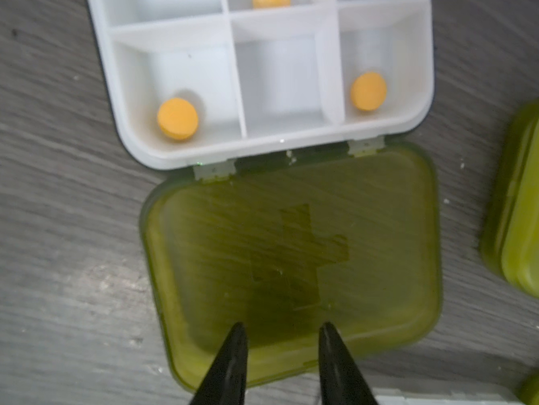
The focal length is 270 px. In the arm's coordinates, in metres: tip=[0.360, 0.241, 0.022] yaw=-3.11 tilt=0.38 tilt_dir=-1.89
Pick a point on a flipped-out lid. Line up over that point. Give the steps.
Flipped-out lid: pixel (301, 243)
Spot straight below the gripper: (290, 321)
Gap right in the picture ~ 0.004 m
Gap up in the picture ~ 0.028 m
Picture right, in the arm's axes = (cos(yaw), sin(yaw)) = (cos(-3.11), sin(-3.11)) = (-1.000, -0.032)
Picture up, in the arm's axes = (-sin(yaw), cos(yaw)) = (0.032, -1.000)
Move = gap right * picture right + gap up * picture up = 0.004 * (-1.000, -0.032) + 0.028 * (0.032, -1.000) = (-0.003, -0.028) m
Goal = tip + move = (0.360, 0.241) + (-0.003, -0.028) = (0.357, 0.213) m
Length of the move = sqrt((-0.003)**2 + (-0.028)**2) = 0.028 m
Already lined up (within 0.02 m)? 0.028 >= 0.02, so no
